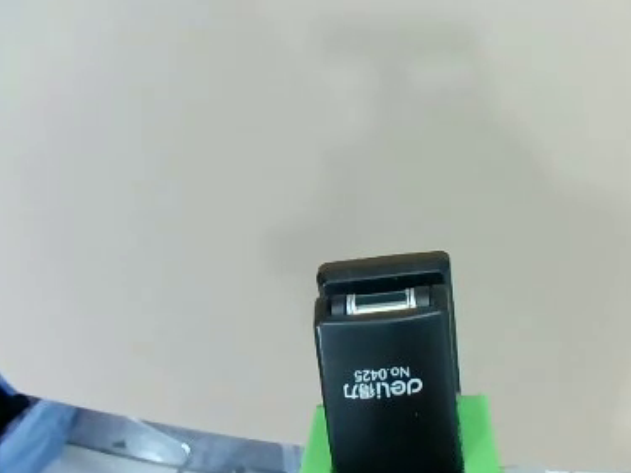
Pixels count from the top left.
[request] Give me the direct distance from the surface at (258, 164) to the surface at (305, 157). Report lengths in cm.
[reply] 2.9
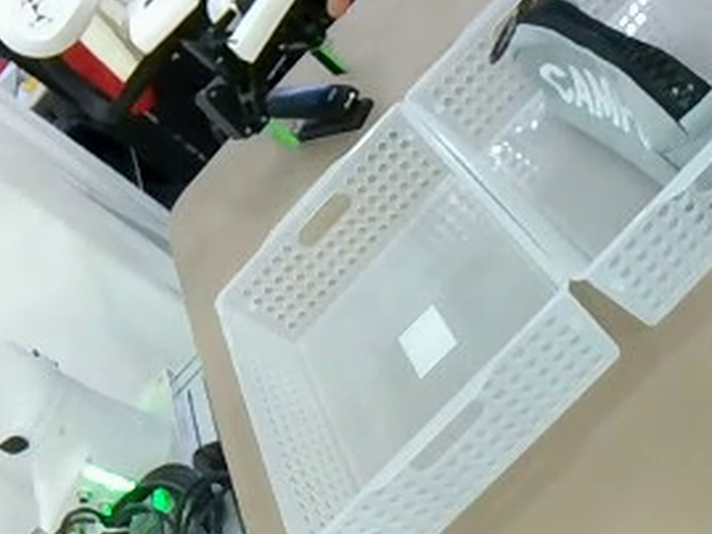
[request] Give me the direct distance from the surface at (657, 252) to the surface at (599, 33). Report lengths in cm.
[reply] 14.6
